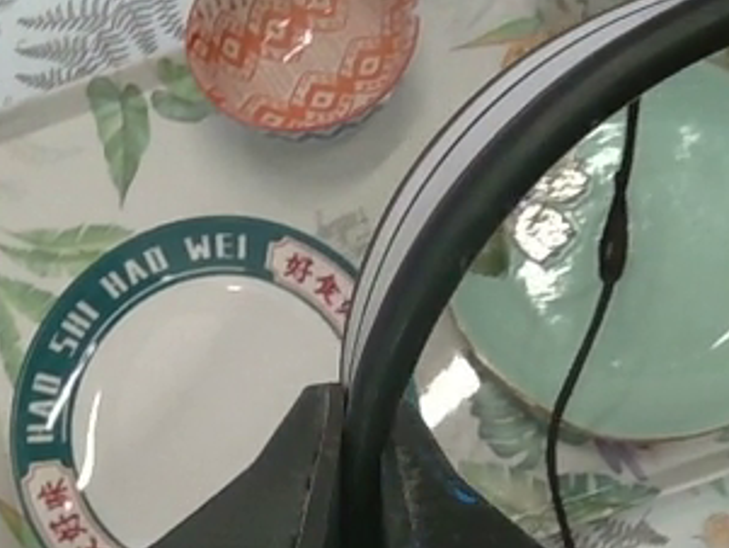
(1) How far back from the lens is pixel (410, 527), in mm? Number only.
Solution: 92
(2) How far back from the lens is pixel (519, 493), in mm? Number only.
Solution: 451
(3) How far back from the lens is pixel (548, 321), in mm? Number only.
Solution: 460
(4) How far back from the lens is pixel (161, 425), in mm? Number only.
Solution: 472
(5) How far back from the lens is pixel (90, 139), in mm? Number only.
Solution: 534
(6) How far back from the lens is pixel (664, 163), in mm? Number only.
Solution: 481
